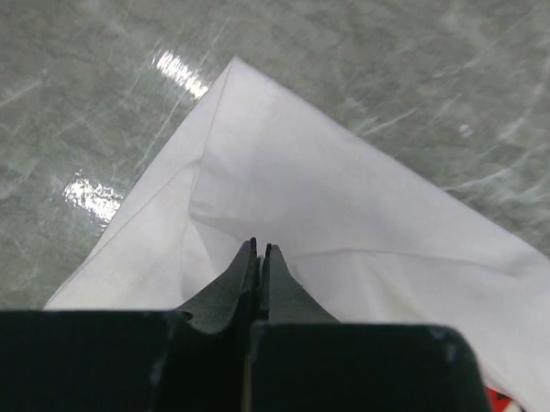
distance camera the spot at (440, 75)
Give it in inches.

7.7 inches

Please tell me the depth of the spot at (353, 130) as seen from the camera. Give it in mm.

194 millimeters

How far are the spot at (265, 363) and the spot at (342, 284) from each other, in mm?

178 millimeters

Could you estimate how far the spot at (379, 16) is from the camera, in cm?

18.7 centimeters

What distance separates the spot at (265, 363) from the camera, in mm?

31 millimeters

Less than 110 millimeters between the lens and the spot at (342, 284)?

No

